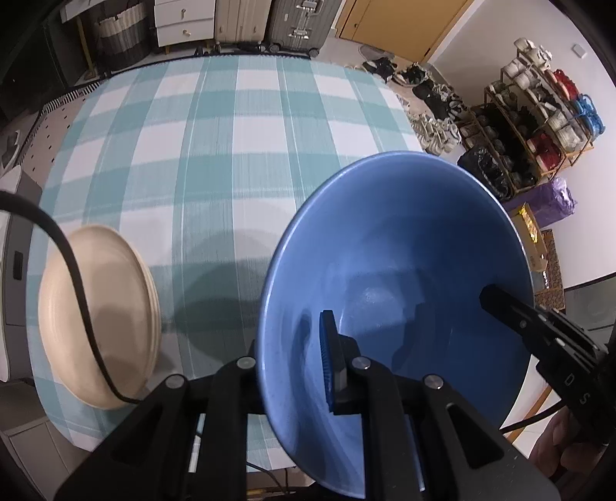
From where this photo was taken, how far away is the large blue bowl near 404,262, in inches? 6.2
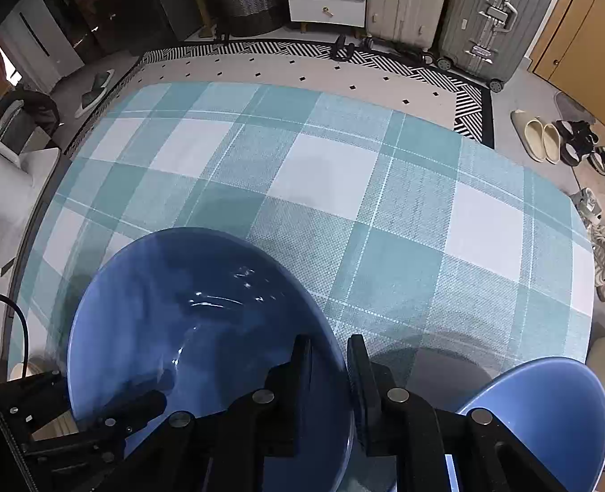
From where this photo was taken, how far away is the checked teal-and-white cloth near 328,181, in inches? 8.8
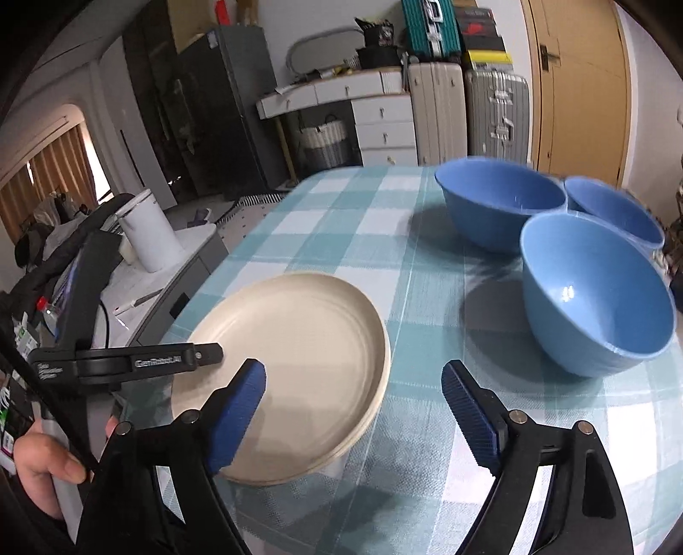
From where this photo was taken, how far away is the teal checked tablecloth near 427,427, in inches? 6.9
